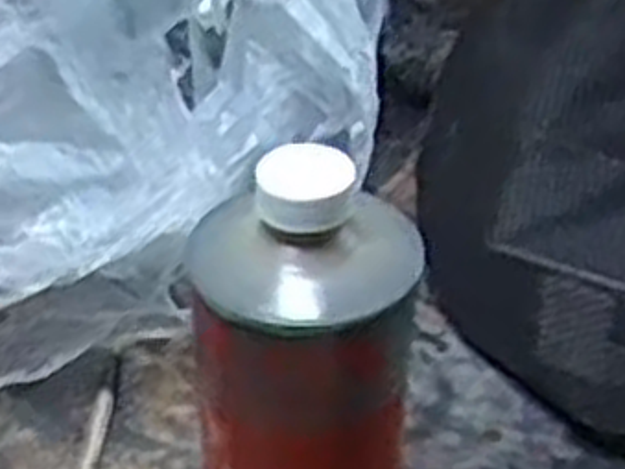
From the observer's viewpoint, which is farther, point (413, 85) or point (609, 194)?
point (413, 85)

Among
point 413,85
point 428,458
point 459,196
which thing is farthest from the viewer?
point 413,85

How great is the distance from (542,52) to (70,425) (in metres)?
0.27

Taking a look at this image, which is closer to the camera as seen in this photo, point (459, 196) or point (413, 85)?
point (459, 196)

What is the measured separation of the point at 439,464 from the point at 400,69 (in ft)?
0.86

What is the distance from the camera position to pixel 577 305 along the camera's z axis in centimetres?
55.2

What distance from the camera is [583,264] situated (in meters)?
0.55

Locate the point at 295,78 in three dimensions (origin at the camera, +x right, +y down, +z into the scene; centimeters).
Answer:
(-0.7, -6.5, 58.8)

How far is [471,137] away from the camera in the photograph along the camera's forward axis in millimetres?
622

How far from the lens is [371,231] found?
1.441 ft

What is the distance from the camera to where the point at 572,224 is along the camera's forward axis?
0.56 meters

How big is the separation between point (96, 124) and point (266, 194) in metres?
0.13

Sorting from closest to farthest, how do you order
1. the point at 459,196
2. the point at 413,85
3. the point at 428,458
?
1. the point at 428,458
2. the point at 459,196
3. the point at 413,85

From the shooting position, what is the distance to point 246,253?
427 millimetres

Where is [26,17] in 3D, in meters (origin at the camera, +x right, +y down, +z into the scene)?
(-0.103, -0.078, 0.509)

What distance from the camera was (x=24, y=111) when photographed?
50.7cm

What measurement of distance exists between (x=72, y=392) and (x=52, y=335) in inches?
1.02

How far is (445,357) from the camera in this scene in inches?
23.28

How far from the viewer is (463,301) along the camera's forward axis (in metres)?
0.59

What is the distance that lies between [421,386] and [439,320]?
0.04 meters

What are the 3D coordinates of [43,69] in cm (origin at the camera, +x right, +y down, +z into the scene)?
(-9.7, -5.9, 50.8)

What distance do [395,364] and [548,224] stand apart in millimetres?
144

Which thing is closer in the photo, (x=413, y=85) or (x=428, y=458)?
(x=428, y=458)
